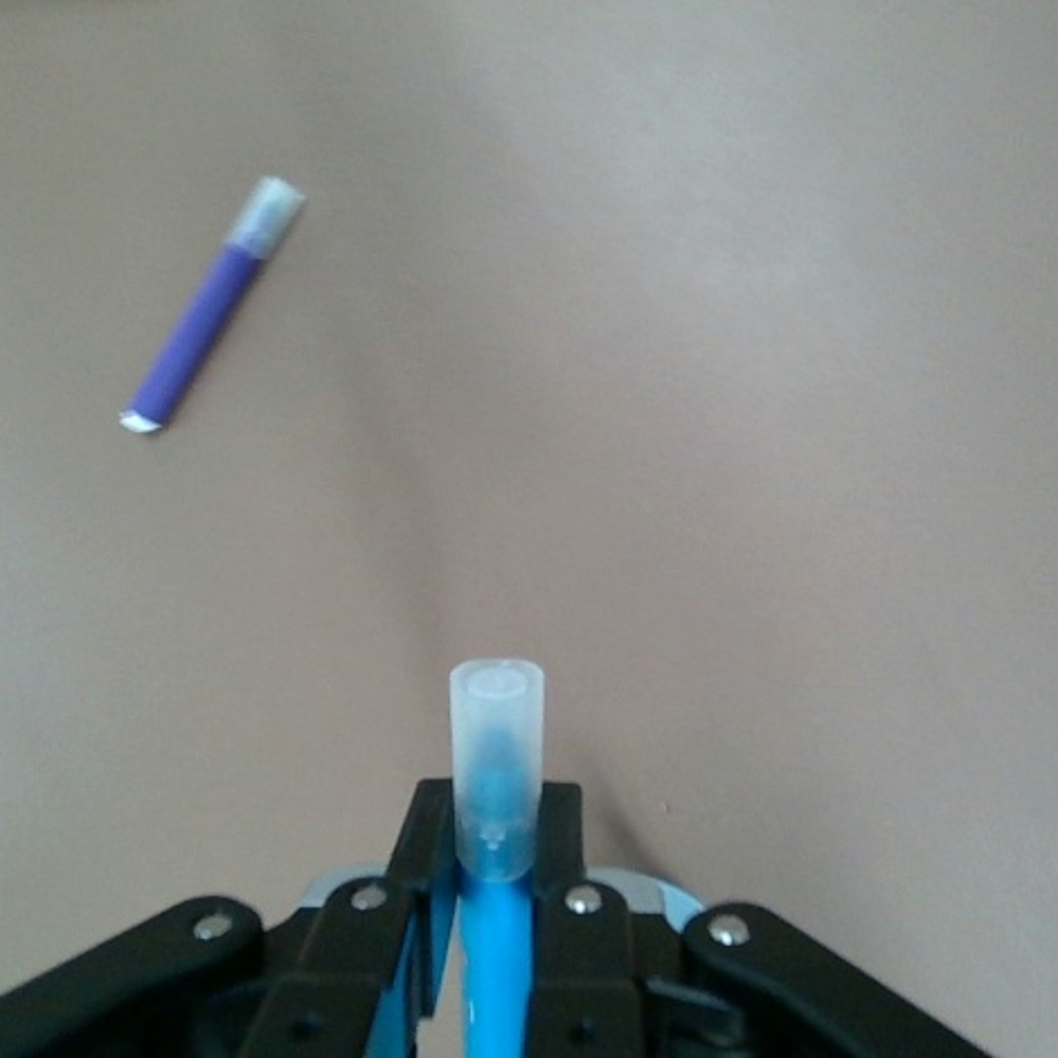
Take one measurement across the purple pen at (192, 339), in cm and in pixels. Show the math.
Actual span ≈ 13.4 cm
Edges: (138, 431), (287, 182)
Span in the image = √((287 - 138)² + (431 - 182)²) = 290 px
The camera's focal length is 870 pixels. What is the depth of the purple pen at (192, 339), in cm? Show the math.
Distance = focal length × actual span / span in the image = 870 × 13.4 / 290 = 40.2 cm
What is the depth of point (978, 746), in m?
0.330
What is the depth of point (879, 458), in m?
0.340
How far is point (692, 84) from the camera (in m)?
0.359
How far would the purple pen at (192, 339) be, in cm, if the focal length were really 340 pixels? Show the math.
Distance = focal length × actual span / span in the image = 340 × 13.4 / 290 = 15.7 cm
